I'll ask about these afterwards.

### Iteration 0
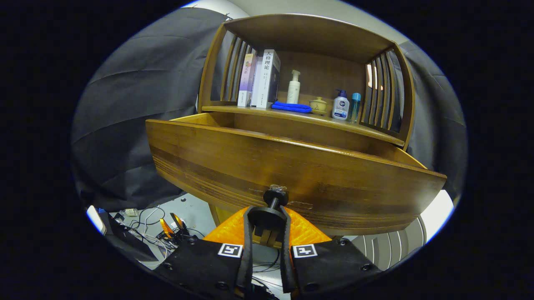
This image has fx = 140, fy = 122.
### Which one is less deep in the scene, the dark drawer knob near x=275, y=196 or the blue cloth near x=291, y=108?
the dark drawer knob

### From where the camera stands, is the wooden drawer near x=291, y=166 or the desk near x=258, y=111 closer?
the wooden drawer


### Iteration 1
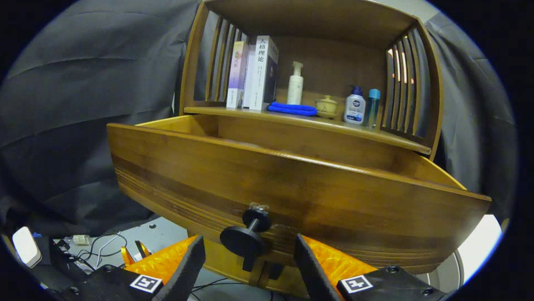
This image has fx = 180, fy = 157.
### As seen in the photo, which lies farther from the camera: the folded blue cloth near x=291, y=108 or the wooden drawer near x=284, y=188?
the folded blue cloth

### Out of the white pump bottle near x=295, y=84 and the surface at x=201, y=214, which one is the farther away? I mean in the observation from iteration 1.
the white pump bottle near x=295, y=84

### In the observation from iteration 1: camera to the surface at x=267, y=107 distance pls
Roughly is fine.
around 0.53 meters

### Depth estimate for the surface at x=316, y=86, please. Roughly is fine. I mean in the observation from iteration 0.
around 0.52 meters

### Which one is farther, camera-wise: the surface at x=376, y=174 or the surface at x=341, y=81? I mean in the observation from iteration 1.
the surface at x=341, y=81

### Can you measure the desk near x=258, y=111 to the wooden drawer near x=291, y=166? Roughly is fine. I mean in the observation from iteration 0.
around 0.20 meters

